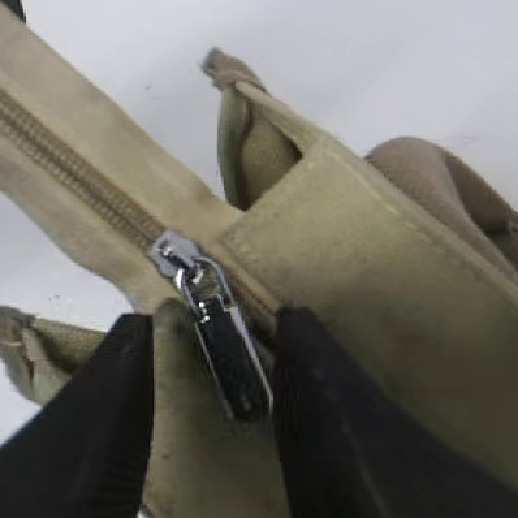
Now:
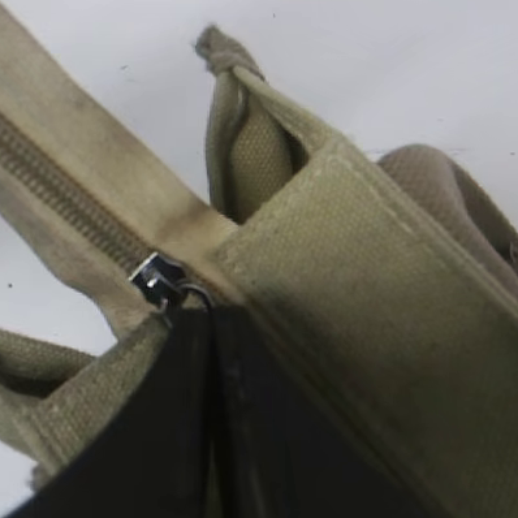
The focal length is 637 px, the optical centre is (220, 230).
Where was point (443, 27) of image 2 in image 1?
[442, 23]
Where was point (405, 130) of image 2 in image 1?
[413, 124]
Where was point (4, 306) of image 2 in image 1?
[54, 318]
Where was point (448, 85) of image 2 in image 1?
[451, 77]
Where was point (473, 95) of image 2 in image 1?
[476, 85]
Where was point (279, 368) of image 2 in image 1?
on the gripper
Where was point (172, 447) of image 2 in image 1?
on the gripper
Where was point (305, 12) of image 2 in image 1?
[310, 21]
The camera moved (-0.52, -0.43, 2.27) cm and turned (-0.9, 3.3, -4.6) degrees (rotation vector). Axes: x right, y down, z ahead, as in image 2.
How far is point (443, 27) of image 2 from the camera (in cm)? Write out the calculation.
In image 1: (442, 23)
Lens distortion: small
Without the rotation = (442, 23) rotated by (0.9, -3.3, 4.6) degrees = (419, 33)
Disparity in x = 419 - 443 = -24 px
Pixels from centre = 419 - 220 = 199 px
Depth = (focal length * move right - pixels from centre * move ahead) / disparity = (637 * (-0.52) - 199 * 2.27) / (-24) = (-331.24 - 451.73) / (-24) = -782.97 / (-24) = 32.6 cm
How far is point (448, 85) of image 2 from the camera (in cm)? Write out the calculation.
In image 1: (451, 77)
Lens distortion: small
Without the rotation = (451, 77) rotated by (0.9, -3.3, 4.6) degrees = (423, 87)
Disparity in x = 423 - 448 = -25 px
Pixels from centre = 423 - 220 = 203 px
Depth = (focal length * move right - pixels from centre * move ahead) / disparity = (637 * (-0.52) - 203 * 2.27) / (-25) = (-331.24 - 460.81) / (-25) = -792.05 / (-25) = 31.7 cm
